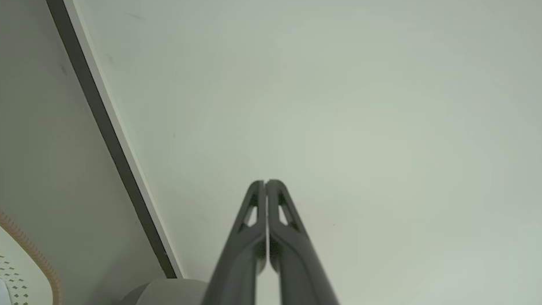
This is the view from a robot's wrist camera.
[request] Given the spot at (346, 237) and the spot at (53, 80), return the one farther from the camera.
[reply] From the camera's viewpoint, the farther of the spot at (346, 237) and the spot at (53, 80) is the spot at (346, 237).
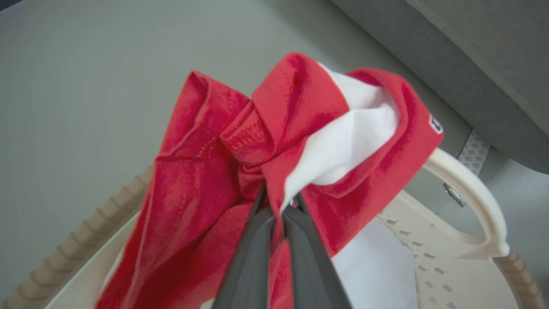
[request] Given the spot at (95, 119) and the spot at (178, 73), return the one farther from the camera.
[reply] From the camera's viewpoint, the farther of the spot at (95, 119) and the spot at (178, 73) is the spot at (178, 73).
